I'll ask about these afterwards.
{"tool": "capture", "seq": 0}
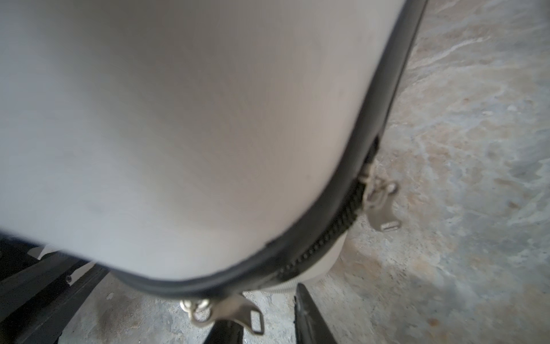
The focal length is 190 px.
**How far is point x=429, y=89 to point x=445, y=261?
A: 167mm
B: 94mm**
A

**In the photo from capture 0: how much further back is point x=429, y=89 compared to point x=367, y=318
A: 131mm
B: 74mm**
B

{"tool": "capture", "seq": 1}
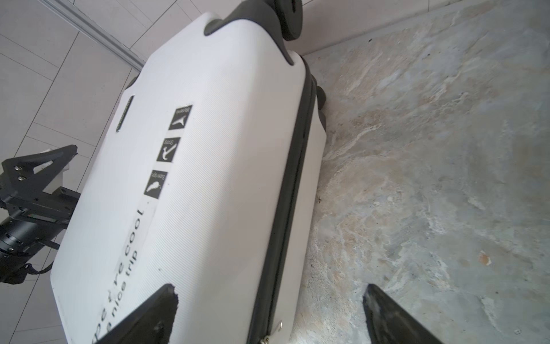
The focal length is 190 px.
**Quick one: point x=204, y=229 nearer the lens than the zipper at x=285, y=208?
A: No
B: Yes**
B

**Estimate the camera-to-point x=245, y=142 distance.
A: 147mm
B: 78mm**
A

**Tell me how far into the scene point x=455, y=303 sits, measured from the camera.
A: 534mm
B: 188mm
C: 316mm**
B

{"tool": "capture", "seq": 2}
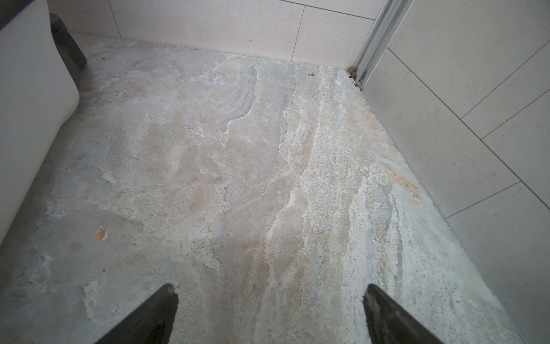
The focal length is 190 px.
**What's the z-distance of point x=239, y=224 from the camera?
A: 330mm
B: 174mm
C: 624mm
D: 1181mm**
B

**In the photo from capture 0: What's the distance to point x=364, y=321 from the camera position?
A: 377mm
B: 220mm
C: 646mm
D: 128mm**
D

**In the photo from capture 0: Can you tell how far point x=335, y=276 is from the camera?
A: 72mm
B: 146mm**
B

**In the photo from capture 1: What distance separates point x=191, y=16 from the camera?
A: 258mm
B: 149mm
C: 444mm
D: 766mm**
C

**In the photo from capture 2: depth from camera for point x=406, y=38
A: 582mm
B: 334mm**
B

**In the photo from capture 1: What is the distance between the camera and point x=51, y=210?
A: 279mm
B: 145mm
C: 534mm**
A

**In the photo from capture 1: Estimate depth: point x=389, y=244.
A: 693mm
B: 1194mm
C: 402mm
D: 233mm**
D

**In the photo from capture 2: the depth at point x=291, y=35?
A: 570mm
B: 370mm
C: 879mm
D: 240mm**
B

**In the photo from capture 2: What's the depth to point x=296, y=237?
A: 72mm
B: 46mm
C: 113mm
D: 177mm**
D

